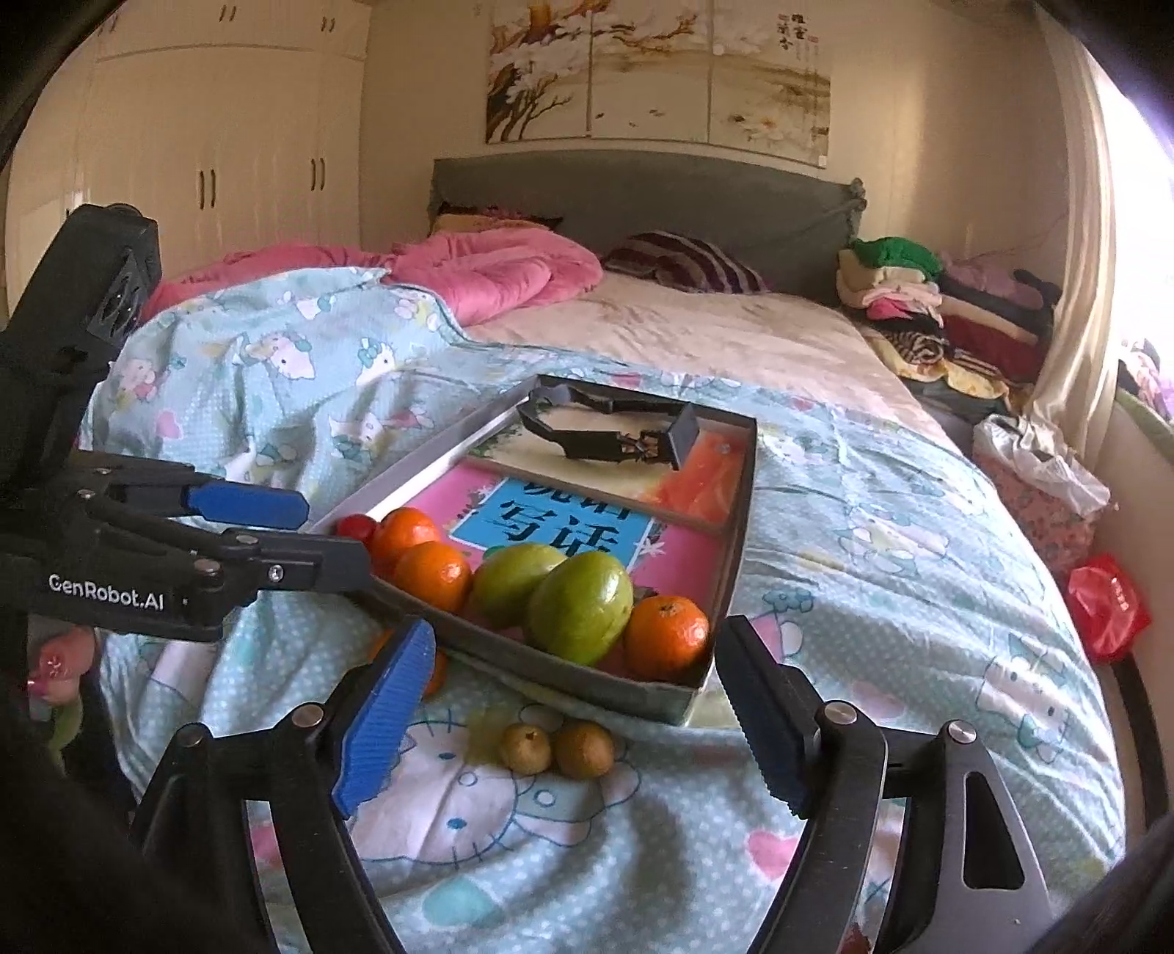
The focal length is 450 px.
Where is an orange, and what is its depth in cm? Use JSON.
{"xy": [434, 571], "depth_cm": 20.5}
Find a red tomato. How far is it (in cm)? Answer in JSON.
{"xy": [360, 528], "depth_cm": 24.4}
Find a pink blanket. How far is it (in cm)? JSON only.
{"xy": [486, 279], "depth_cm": 81.0}
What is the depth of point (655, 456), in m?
0.327
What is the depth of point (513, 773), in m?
0.168
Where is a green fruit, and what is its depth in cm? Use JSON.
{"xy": [577, 614], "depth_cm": 17.7}
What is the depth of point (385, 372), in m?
0.550
